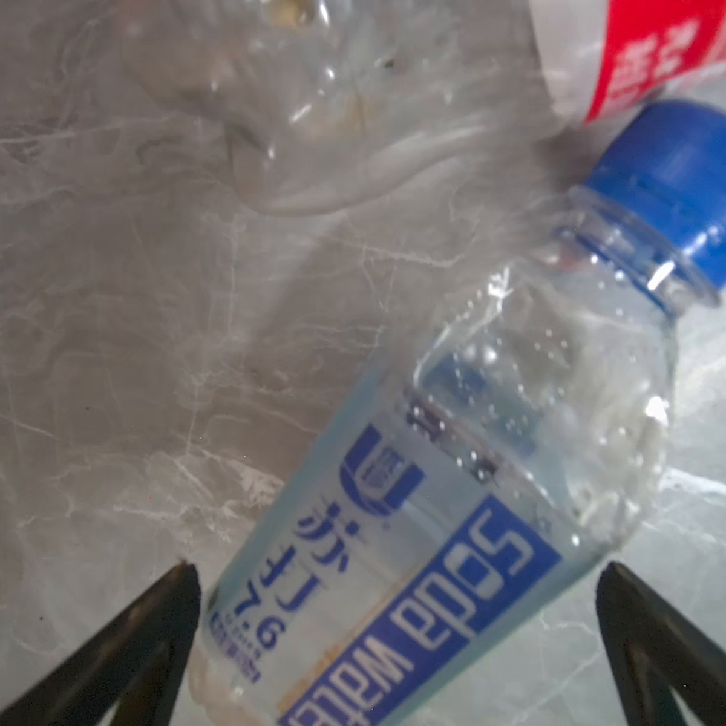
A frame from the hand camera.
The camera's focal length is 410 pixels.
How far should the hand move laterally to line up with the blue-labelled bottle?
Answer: Right by 1.3 centimeters
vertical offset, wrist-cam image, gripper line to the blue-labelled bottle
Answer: Up by 3.8 centimeters
